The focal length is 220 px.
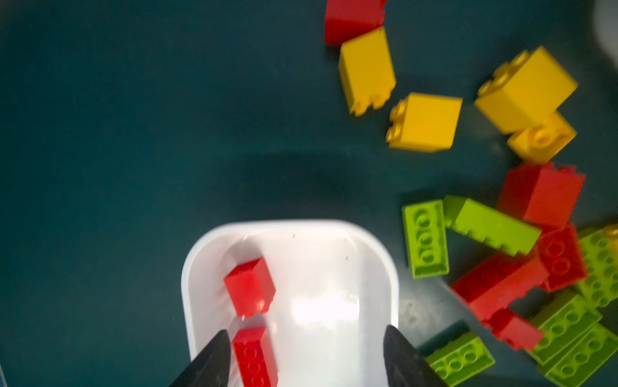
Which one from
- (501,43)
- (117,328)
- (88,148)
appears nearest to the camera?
(501,43)

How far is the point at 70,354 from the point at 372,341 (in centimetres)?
37.5

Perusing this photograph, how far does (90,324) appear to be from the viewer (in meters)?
0.264

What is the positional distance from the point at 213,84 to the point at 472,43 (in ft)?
0.752

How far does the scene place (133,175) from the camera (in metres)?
0.228

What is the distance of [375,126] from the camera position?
19.8 cm

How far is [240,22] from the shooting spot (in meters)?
0.194

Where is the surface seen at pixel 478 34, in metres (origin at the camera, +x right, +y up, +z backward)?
(0.143, 0.134, -0.180)

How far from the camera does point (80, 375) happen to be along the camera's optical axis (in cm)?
27.8

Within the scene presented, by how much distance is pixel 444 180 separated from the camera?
0.201 m

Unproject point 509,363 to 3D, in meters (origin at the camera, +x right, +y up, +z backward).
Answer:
(0.211, -0.150, -0.223)

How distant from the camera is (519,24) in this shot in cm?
17.7

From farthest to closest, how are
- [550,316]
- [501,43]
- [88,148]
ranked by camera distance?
[88,148] > [550,316] > [501,43]

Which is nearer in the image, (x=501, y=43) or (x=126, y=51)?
(x=501, y=43)

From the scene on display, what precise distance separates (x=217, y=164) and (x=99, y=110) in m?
0.131

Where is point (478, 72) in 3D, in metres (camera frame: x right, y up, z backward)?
(0.147, 0.107, -0.184)

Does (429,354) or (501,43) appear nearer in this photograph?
(501,43)

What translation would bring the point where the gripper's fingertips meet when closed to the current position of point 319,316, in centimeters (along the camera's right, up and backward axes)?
(1.5, -5.7, -13.5)

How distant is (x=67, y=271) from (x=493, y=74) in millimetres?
480

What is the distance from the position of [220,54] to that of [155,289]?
0.794ft

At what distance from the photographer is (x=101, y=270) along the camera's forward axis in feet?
0.819

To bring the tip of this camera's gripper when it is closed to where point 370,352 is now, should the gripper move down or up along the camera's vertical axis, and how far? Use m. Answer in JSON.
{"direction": "down", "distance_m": 0.072}

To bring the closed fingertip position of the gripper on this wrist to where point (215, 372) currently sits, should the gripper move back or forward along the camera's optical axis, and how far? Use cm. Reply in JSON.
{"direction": "back", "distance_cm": 1.9}

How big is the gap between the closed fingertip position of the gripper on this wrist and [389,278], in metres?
0.084

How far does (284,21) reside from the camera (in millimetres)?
191

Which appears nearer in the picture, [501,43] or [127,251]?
[501,43]

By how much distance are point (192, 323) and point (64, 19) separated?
0.964 feet
